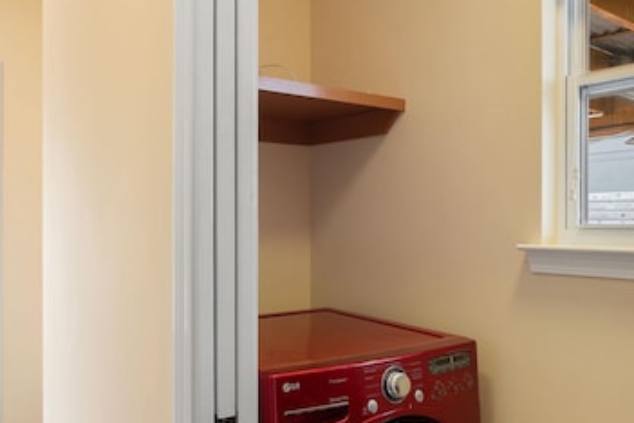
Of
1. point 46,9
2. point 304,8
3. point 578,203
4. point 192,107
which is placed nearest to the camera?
point 192,107

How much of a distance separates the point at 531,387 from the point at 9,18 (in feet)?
9.71

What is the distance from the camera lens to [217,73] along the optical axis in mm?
1108

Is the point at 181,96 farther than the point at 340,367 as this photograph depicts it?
No

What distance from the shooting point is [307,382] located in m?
1.24

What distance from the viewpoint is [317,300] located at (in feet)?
7.46

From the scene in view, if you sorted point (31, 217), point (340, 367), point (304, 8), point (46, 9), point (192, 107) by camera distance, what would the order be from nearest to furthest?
point (192, 107) → point (340, 367) → point (46, 9) → point (304, 8) → point (31, 217)

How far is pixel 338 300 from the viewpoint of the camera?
85.5 inches

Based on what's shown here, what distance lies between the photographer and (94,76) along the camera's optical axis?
1.53m

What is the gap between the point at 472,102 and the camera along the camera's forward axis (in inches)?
68.7

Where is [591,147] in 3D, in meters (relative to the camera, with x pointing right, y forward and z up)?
(0.71, 1.58, 0.16)

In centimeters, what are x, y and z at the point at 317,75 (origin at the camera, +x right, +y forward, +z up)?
(-1, 235, 54)

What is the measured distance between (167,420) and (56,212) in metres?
0.97

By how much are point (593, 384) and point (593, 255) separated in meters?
0.32

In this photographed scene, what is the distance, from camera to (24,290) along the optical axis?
300cm

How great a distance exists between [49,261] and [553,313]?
155 centimetres

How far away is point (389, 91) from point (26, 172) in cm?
207

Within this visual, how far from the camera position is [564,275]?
152cm

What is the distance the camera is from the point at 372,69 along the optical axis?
2071 millimetres

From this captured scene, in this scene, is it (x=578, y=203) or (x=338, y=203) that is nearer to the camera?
(x=578, y=203)

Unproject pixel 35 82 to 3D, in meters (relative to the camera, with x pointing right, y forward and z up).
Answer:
(-1.52, 3.05, 0.69)

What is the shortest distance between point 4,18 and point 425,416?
9.33ft
